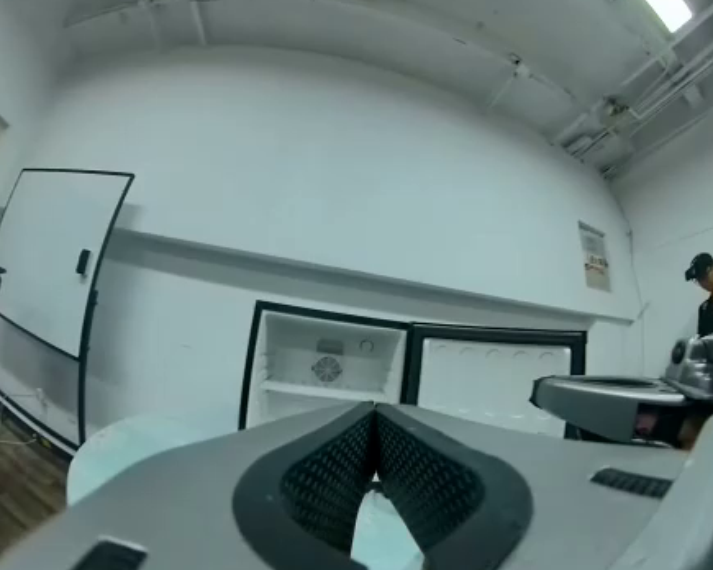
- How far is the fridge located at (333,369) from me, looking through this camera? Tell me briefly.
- Somewhere near 80.5 cm.
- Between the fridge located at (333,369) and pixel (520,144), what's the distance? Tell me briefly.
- Straight line: 215.2 cm.
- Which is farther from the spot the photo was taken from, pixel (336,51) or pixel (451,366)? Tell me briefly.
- Pixel (336,51) is farther.
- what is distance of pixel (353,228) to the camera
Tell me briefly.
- The depth is 122.1 cm.
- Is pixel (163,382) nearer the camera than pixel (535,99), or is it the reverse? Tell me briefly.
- That would be pixel (163,382).
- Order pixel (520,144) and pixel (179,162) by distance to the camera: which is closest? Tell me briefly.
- The nearer one is pixel (179,162).
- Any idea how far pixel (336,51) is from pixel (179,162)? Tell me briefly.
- Roughly 139.6 cm in a straight line.
